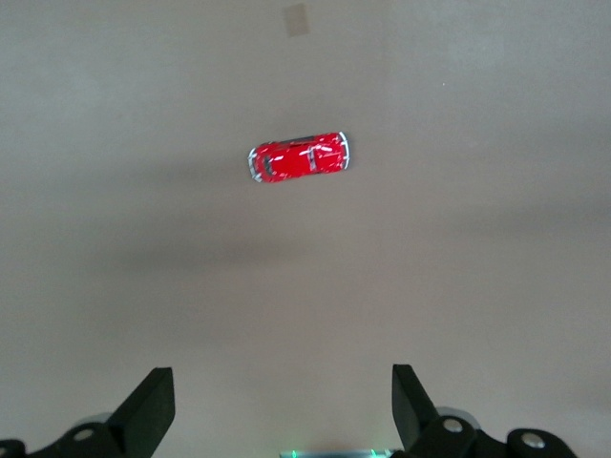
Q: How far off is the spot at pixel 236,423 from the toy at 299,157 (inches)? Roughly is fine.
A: ~18 inches
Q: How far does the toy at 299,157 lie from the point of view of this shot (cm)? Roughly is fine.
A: ~42 centimetres
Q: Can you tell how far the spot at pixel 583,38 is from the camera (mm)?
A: ~393 millimetres
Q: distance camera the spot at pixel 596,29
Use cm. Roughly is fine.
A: ~39 centimetres
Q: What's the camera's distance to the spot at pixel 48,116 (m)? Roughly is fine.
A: ~0.44 metres
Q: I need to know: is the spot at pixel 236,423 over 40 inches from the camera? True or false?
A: false
